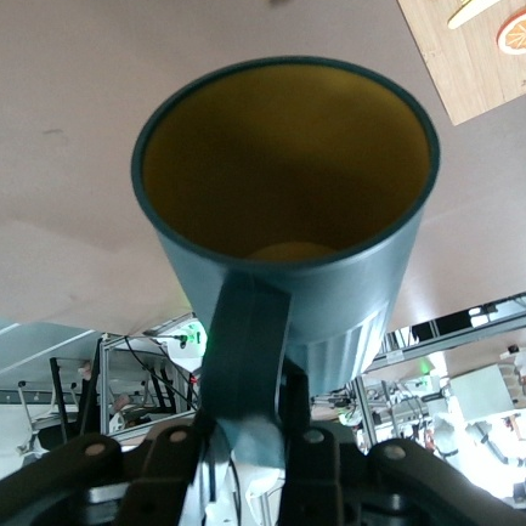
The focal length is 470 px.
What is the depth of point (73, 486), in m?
0.100
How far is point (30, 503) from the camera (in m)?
0.094
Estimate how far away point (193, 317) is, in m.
1.049
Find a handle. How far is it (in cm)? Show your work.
Position in the image: (250, 322)
Opposite edges: (203, 369), (281, 372)
Size in the image = √((281 − 203)² + (372 − 369)²) = 78 px
Real size ≈ 1.9 cm
Distance = focal length × real size ÷ size in the image = 470 × 1.9 ÷ 78 = 11.4 cm
